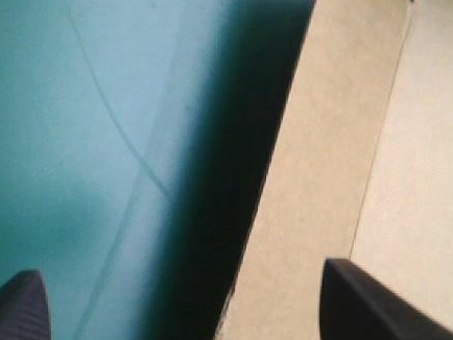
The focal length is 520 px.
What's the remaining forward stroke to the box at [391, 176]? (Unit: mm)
186 mm

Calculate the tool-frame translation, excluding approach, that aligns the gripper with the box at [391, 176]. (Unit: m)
Right: 0.128 m, down: 0.043 m

